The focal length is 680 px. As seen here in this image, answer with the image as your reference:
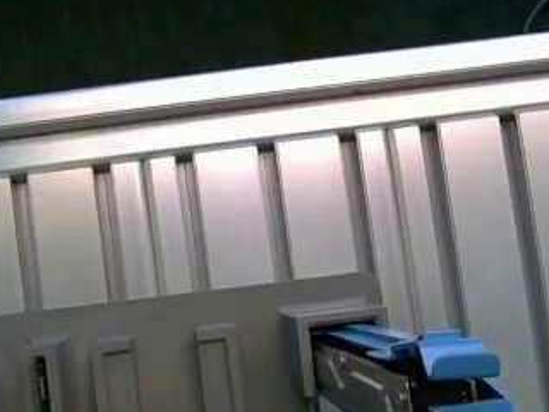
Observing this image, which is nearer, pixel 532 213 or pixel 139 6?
pixel 532 213

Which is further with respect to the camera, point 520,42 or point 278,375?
point 520,42

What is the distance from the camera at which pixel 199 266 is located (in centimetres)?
31.8

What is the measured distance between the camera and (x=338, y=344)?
0.259 metres

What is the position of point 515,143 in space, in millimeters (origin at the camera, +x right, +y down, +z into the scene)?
(117, -30, 346)

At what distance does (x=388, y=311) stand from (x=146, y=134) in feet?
0.466

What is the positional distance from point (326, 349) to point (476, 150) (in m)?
0.135

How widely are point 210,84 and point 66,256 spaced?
107 mm

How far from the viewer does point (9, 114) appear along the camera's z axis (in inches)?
12.37

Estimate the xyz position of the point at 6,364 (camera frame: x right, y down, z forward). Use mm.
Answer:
(-122, 72, 294)

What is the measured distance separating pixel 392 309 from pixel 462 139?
0.089m

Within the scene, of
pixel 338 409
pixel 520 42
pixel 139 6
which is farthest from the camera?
pixel 139 6

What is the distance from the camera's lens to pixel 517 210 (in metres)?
0.341

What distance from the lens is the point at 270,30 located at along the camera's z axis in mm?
1232

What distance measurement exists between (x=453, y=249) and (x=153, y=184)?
147mm

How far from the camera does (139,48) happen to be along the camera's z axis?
1.200 m

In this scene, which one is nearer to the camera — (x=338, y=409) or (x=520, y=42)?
(x=338, y=409)

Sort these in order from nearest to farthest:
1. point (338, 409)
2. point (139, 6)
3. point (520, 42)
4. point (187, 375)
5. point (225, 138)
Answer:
point (338, 409) → point (187, 375) → point (225, 138) → point (520, 42) → point (139, 6)

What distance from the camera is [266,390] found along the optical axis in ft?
0.999

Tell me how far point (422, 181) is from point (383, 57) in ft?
0.207

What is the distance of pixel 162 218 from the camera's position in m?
0.318

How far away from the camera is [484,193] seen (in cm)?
33.8

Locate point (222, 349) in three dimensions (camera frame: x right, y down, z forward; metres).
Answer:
(-0.024, 0.065, 0.302)
